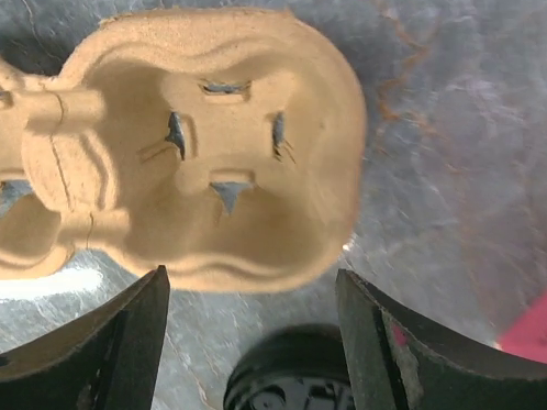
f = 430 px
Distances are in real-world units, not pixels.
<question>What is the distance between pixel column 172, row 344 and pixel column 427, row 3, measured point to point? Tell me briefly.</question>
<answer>Looks like 221 mm.</answer>
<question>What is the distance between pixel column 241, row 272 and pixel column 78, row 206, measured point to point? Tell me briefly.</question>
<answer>Looks like 68 mm.</answer>
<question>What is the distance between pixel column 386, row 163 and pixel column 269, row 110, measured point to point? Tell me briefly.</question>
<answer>Looks like 55 mm.</answer>
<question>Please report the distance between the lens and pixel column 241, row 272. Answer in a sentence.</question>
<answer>I'd say 172 mm.</answer>
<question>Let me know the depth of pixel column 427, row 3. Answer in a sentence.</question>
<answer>The camera is 160 mm from pixel column 427, row 3.</answer>
